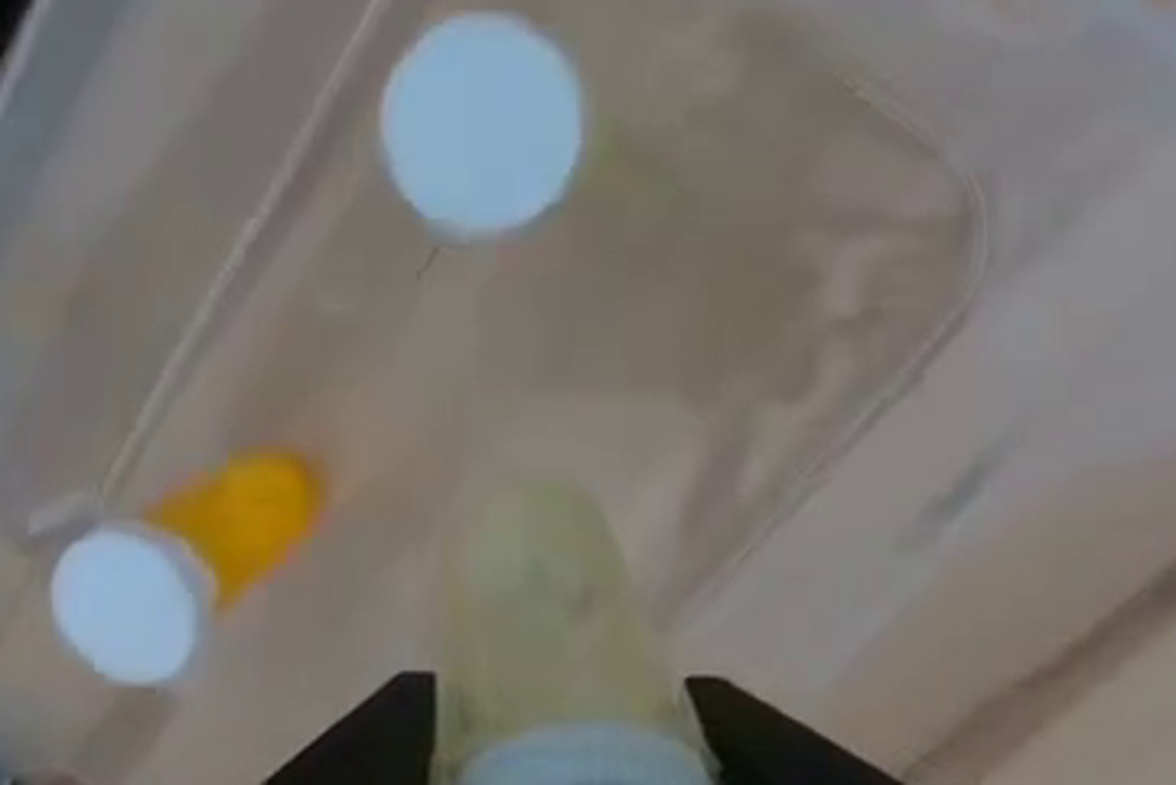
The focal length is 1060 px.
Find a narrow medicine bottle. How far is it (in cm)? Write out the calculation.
Position in the image: (552, 757)
Edges: (438, 749), (708, 749)
Size in pixels = 708 - 438 = 270 px
Real size ≈ 2.2 cm
Depth = focal length * real size / size in pixels = 1060 * 2.2 / 270 = 8.6 cm
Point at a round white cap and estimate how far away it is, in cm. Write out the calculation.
Position in the image: (477, 122)
Edges: (382, 123), (584, 123)
Size in pixels = 584 - 382 = 202 px
Real size ≈ 2.6 cm
Depth = focal length * real size / size in pixels = 1060 * 2.6 / 202 = 13.6 cm
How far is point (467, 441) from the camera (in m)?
0.218
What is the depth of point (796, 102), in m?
0.183
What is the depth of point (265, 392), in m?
0.223
